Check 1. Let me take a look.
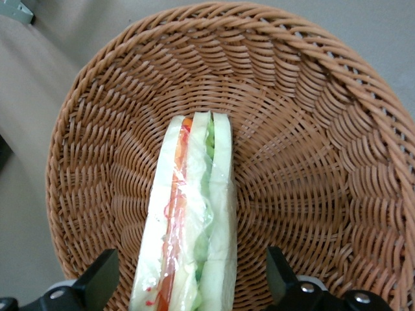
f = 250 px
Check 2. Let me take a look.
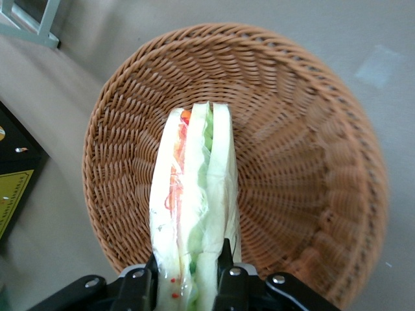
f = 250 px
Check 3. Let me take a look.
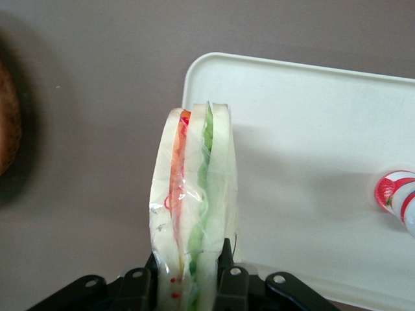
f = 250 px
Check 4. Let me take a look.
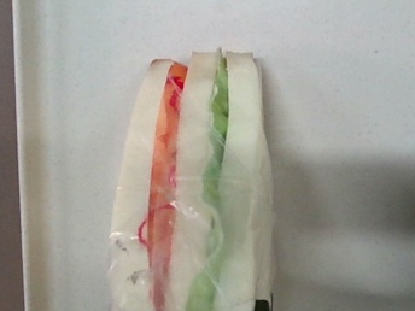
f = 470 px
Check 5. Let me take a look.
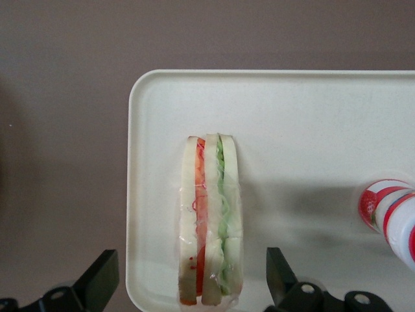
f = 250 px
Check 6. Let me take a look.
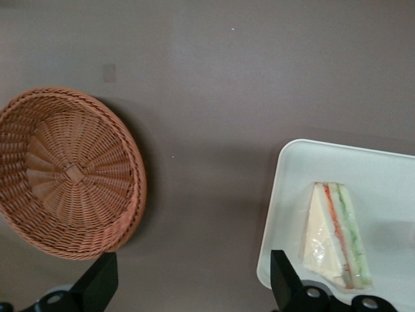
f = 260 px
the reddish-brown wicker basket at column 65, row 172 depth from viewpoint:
47.8 cm.
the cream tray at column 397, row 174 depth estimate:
38.5 cm.
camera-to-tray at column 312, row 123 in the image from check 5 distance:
23.4 cm.
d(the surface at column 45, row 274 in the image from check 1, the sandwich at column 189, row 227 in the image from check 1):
30.2 cm.
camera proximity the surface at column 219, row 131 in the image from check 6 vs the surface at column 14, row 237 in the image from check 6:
The surface at column 219, row 131 in the image from check 6.
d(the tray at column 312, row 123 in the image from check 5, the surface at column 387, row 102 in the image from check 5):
6.5 cm.
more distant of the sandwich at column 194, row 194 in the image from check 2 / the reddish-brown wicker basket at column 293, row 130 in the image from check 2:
The reddish-brown wicker basket.
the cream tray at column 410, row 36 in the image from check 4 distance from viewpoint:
17.8 cm.
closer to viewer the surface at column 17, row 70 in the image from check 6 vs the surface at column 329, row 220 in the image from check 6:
The surface at column 329, row 220 in the image from check 6.
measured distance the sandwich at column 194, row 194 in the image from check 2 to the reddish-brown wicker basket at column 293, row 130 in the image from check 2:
13.9 cm.
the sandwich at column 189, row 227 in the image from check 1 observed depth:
13.7 cm.
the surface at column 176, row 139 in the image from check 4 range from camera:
14.7 cm.
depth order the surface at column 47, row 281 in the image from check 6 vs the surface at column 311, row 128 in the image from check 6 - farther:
The surface at column 47, row 281 in the image from check 6.
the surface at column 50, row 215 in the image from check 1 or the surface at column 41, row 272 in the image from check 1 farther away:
The surface at column 41, row 272 in the image from check 1.
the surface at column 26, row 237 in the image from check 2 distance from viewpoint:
43.8 cm.
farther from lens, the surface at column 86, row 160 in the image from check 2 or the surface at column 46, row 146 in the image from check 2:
The surface at column 46, row 146 in the image from check 2.
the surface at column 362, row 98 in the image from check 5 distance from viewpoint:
22.3 cm.
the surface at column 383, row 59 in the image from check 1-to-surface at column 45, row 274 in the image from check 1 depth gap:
14.6 cm.
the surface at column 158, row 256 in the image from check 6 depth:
48.7 cm.
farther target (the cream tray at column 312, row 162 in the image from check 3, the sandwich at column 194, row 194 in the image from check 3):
The cream tray.
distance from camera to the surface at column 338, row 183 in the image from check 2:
21.2 cm.
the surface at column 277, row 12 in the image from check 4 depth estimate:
19.1 cm.
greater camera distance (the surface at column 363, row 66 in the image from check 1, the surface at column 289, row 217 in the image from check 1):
The surface at column 289, row 217 in the image from check 1.
